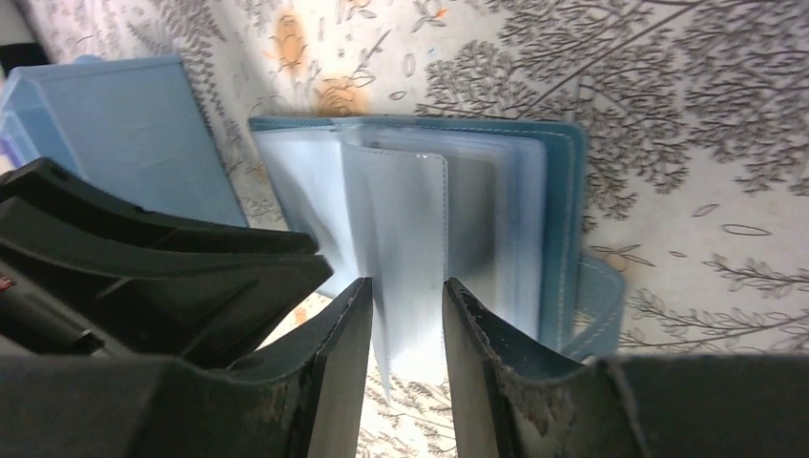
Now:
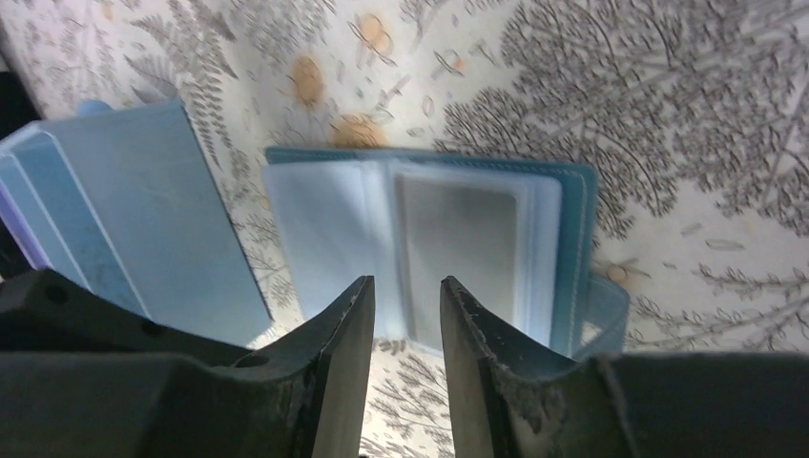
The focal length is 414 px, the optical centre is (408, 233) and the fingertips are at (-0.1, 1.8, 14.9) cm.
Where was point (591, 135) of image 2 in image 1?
[588, 94]
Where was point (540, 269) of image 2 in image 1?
[524, 250]
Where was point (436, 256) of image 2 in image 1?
[417, 240]
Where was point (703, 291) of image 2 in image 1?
[717, 286]
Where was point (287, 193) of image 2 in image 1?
[272, 166]
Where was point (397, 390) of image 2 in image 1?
[386, 379]
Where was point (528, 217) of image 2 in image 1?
[513, 191]
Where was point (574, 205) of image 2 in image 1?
[561, 172]
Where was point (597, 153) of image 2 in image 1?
[595, 116]
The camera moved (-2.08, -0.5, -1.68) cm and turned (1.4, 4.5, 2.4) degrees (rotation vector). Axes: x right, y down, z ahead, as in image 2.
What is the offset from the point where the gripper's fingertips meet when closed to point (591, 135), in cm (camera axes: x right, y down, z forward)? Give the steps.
In image 1: (588, 94)
Lens distortion: small
Without the rotation = (588, 94) rotated by (-1.4, -4.5, -2.4) degrees = (544, 103)
Shift in x = 544 - 591 = -47 px
Pixels from centre = 544 - 408 = 136 px
Depth = (focal length × move right - pixels from centre × move ahead) / shift = (414 × (-2.08) - 136 × (-1.68)) / (-47) = (-861.12 - (-228.48)) / (-47) = -632.64 / (-47) = 13.5 cm
Right of the camera = (x - centre x) × depth / focal length = (591 - 408) × 13.5 / 414 = 6.0 cm
Down from the camera = (y - centre y) × depth / focal length = (135 - 233) × 13.5 / 414 = -3.2 cm
From the fingertips = (right, down, depth) - fingertips = (6.0, -3.2, 13.5) - (-0.1, 1.8, 14.9) = (6.1, -5.0, -1.4) cm
Between the fingers? no
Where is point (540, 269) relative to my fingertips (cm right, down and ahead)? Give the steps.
In image 1: (524, 250)
Lens distortion: small
Without the rotation = (524, 250) rotated by (-1.4, -4.5, -2.4) degrees = (491, 256)
Shift in x = 491 - 540 = -49 px
Pixels from centre = 491 - 408 = 83 px
Depth = (focal length × move right - pixels from centre × move ahead) / shift = (414 × (-2.08) - 83 × (-1.68)) / (-49) = (-861.12 - (-139.44)) / (-49) = -721.68 / (-49) = 14.7 cm
Right of the camera = (x - centre x) × depth / focal length = (540 - 408) × 14.7 / 414 = 4.7 cm
Down from the camera = (y - centre y) × depth / focal length = (269 - 233) × 14.7 / 414 = 1.3 cm
From the fingertips = (right, down, depth) - fingertips = (4.7, 1.3, 14.7) - (-0.1, 1.8, 14.9) = (4.8, -0.5, -0.2) cm
Between the fingers? maybe
